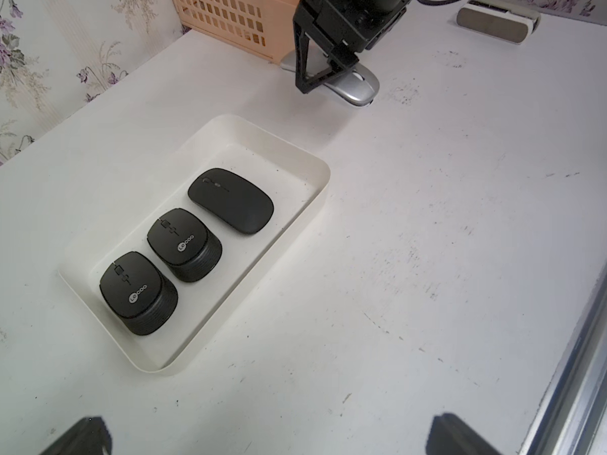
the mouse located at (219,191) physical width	56 millimetres
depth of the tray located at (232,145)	467 millimetres
